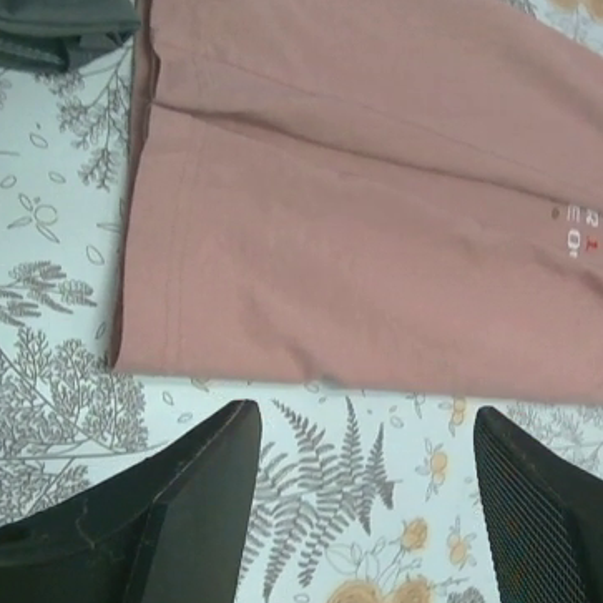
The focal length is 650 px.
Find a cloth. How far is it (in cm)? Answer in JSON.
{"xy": [311, 150], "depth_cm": 33.0}
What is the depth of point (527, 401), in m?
0.422
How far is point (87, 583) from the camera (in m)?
0.062
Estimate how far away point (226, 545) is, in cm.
11.9
